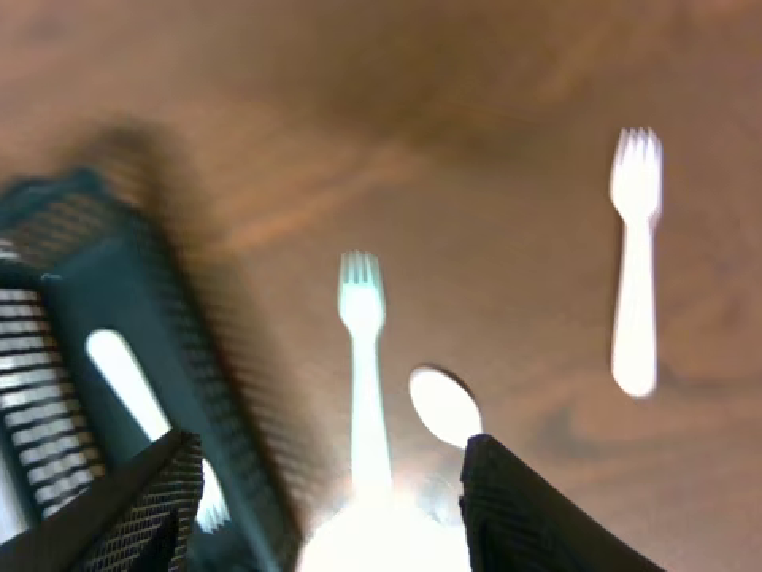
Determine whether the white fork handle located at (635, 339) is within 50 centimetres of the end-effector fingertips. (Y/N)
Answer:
Y
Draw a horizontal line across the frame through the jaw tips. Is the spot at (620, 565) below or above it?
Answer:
below
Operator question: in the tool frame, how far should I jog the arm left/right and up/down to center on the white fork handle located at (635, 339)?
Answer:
19.1 centimetres right, 9.4 centimetres down
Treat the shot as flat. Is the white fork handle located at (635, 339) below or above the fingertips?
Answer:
above
